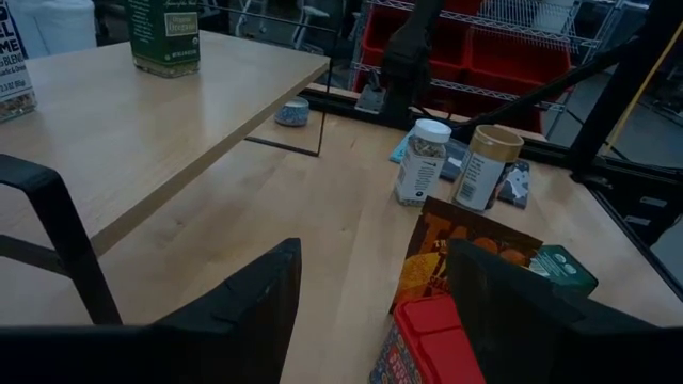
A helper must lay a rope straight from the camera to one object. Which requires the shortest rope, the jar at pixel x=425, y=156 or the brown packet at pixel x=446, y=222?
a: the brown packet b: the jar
a
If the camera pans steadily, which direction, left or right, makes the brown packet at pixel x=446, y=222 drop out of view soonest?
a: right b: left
b
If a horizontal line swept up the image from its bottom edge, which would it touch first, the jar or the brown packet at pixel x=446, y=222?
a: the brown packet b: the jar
a
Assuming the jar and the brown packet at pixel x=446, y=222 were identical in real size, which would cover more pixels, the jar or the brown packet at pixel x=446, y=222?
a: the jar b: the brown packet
b
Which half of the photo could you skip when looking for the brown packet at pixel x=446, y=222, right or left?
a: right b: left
b
